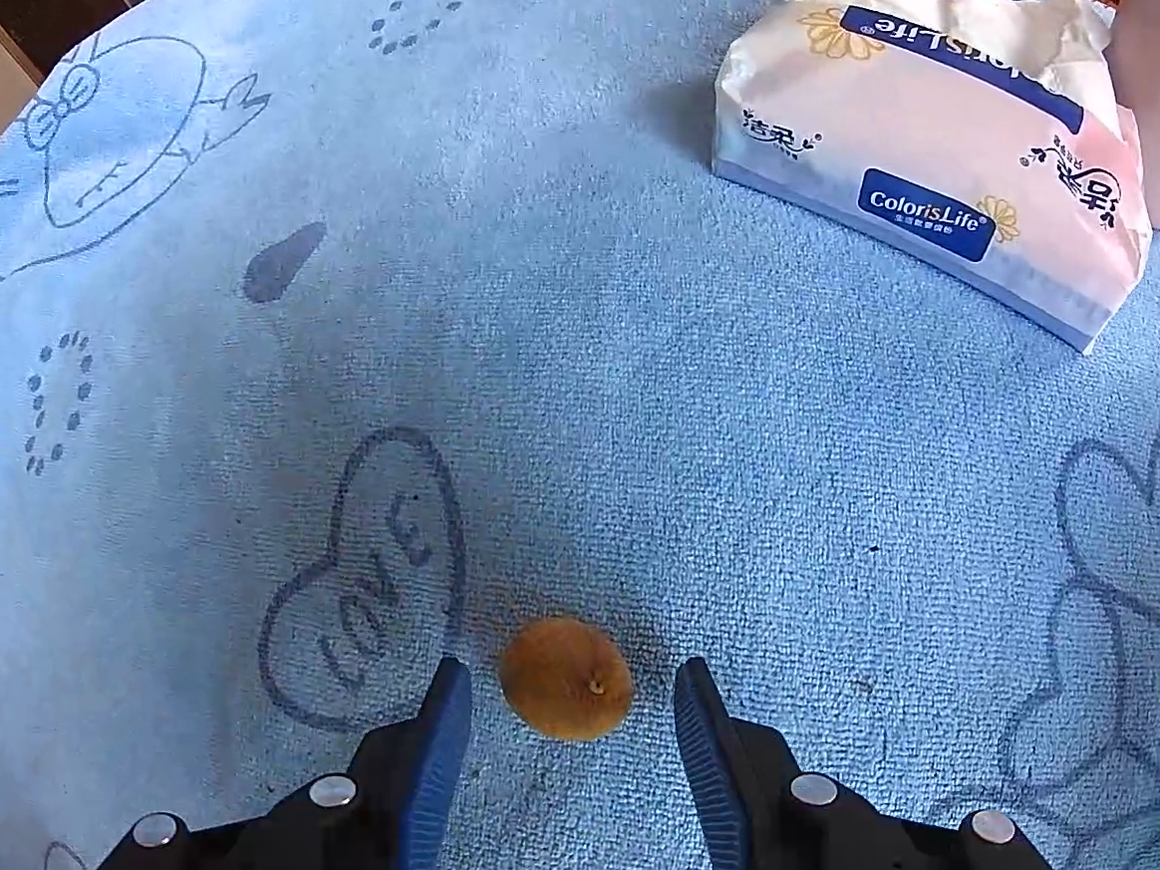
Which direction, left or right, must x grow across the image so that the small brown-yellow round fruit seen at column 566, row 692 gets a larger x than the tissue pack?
Left.
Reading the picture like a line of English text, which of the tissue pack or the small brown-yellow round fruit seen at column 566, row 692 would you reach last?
The tissue pack.
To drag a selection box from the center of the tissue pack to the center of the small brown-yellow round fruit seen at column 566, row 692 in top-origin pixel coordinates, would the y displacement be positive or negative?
Positive.
